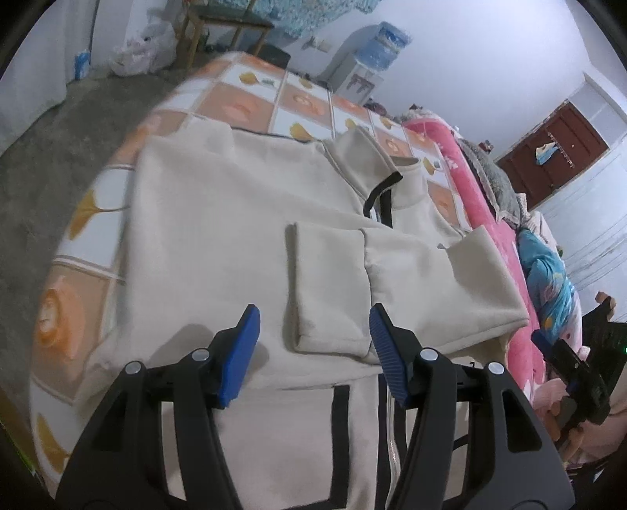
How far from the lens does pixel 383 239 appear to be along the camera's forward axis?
0.838 feet

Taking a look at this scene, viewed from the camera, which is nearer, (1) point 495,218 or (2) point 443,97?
(1) point 495,218

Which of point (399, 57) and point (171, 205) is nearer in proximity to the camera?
point (171, 205)

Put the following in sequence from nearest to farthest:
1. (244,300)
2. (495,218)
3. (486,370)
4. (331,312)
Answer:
1. (486,370)
2. (244,300)
3. (331,312)
4. (495,218)

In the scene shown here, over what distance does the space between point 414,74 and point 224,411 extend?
7.069ft

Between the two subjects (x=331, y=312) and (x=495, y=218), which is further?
(x=495, y=218)

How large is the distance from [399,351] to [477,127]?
2776 mm

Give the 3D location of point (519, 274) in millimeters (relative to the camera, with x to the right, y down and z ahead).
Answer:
(590, 71, 509)

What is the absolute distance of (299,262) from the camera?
0.649 feet

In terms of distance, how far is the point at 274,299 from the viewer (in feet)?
0.586

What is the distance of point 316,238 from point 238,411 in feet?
0.520

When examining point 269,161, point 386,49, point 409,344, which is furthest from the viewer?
point 386,49

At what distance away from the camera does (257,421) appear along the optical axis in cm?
13.2

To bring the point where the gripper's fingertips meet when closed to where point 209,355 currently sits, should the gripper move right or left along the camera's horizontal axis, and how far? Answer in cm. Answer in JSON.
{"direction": "left", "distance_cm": 3.8}

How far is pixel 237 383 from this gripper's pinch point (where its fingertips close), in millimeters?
63

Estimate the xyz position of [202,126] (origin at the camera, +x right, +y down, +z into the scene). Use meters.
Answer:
(-0.107, -0.117, 0.189)

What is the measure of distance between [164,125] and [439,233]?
413 mm

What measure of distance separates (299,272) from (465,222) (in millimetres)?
424

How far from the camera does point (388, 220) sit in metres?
0.295

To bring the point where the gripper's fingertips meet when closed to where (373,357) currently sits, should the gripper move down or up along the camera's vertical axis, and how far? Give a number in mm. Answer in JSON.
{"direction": "down", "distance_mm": 56}

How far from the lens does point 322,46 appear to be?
1.325 m

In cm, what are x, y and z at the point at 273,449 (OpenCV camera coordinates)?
(-2.9, 14.1, 12.5)

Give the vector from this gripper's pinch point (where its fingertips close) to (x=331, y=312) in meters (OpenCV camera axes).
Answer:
(0.013, 0.015, 0.056)

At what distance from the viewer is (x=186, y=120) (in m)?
0.210

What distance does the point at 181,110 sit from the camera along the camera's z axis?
21.3 centimetres

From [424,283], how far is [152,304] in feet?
0.880

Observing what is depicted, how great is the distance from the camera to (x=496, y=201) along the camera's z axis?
550 millimetres
